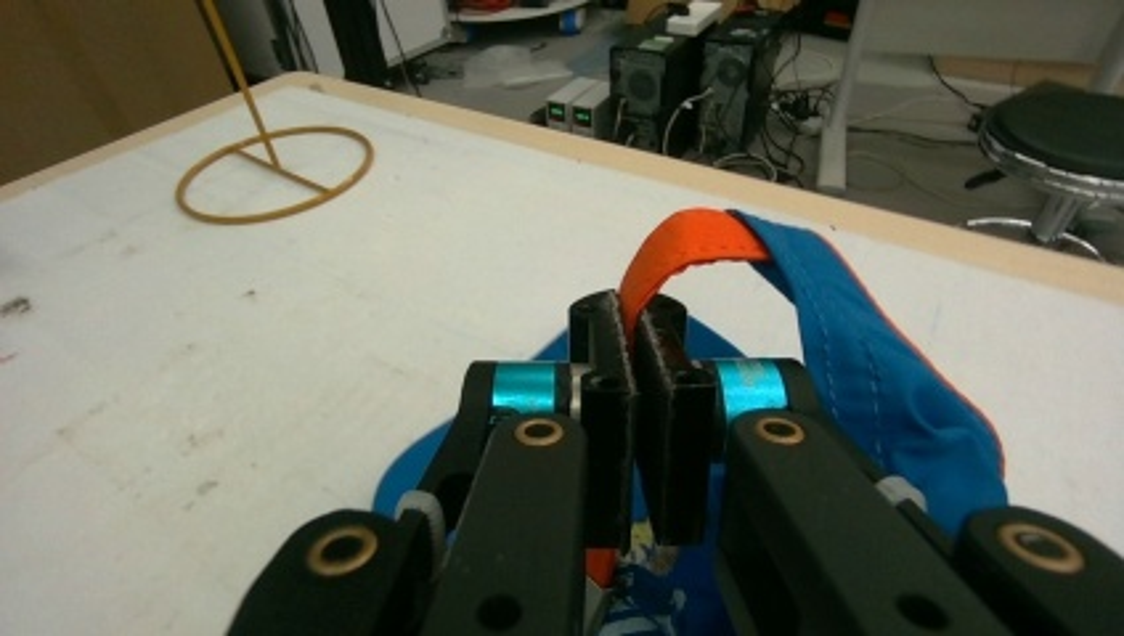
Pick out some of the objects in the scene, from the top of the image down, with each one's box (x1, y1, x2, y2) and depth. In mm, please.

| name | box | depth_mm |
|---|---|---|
| black computer tower | [697, 13, 782, 156] | 1553 |
| black computer tower | [610, 29, 702, 156] | 1521 |
| black stool | [965, 82, 1124, 260] | 879 |
| white power supply box | [573, 82, 612, 140] | 1759 |

